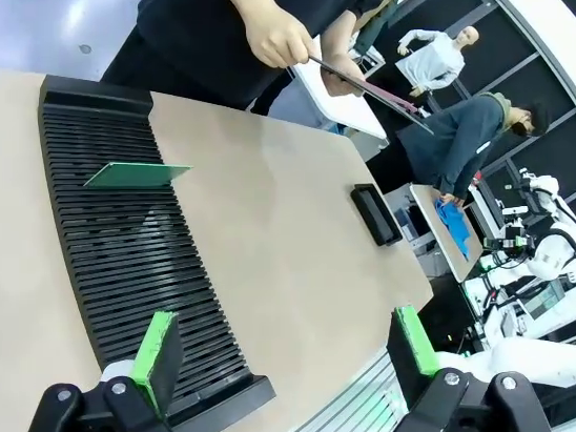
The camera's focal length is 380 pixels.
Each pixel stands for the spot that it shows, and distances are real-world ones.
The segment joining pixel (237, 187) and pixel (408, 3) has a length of 197.0 inches.
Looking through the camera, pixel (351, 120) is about 56.6 inches away.
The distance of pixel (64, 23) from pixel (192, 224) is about 80.4 inches.
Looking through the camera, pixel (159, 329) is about 4.9 inches away.
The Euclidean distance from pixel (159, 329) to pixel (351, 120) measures 55.4 inches.
